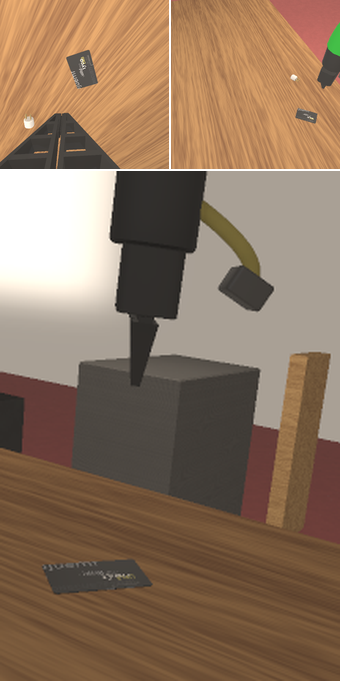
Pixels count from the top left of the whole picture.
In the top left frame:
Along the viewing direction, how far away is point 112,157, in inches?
The scene depth at point 112,157 is 17.4 inches.
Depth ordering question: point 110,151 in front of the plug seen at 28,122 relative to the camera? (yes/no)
no
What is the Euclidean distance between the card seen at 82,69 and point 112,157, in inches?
The distance of the card seen at 82,69 from point 112,157 is about 15.3 inches.
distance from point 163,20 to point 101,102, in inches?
Measured in 3D, the distance from point 163,20 to point 101,102 is 8.6 inches.
